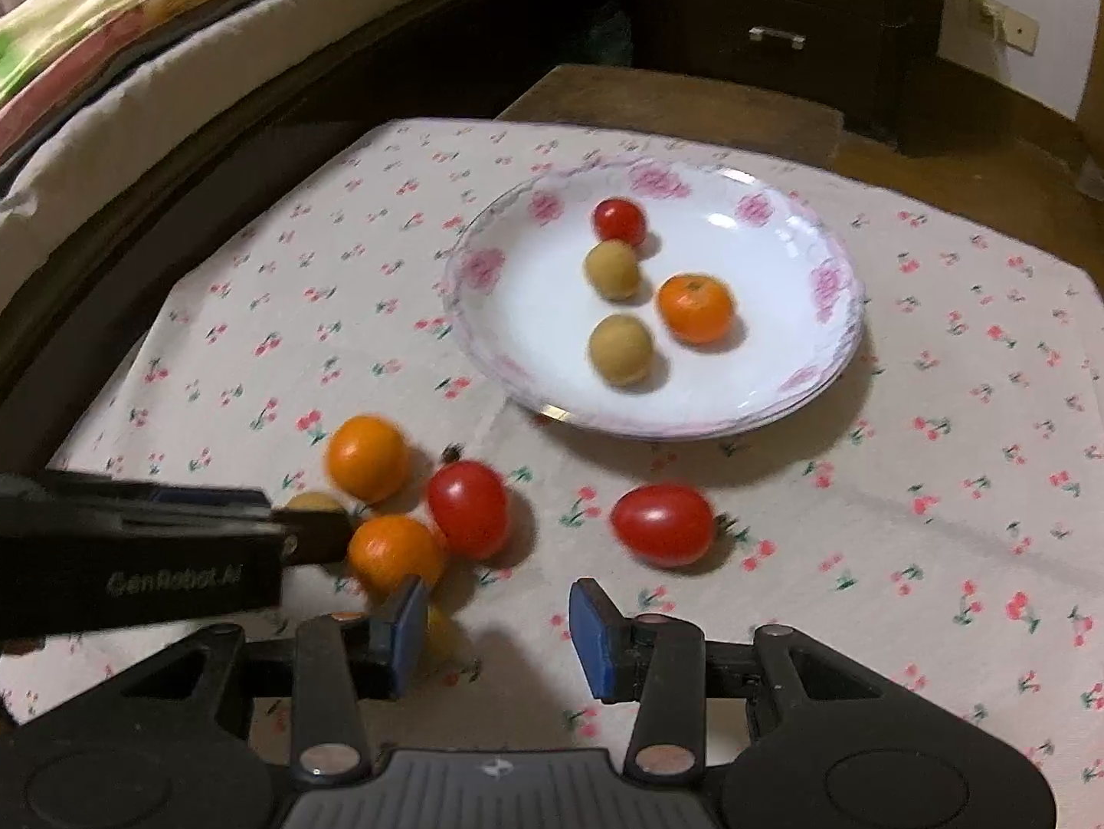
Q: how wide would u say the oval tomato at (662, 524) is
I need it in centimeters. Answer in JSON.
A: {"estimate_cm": 3.6}
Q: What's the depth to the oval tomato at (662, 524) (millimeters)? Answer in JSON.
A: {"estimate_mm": 181}
